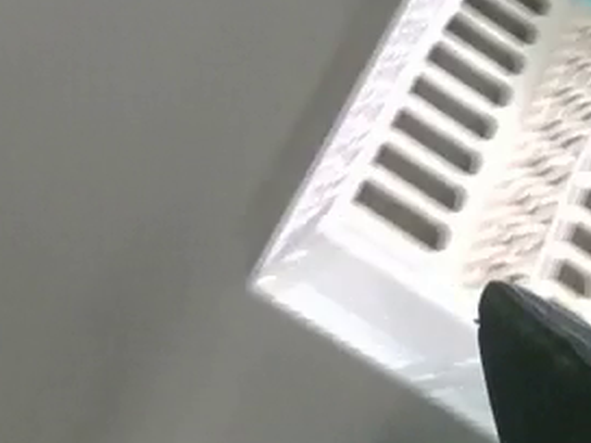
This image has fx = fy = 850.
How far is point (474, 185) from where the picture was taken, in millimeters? 414 mm
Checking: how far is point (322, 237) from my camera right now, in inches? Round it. 13 in
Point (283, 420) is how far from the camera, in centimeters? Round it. 36 cm
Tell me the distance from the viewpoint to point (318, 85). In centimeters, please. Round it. 41 cm
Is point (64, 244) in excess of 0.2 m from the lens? yes
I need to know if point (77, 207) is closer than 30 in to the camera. yes
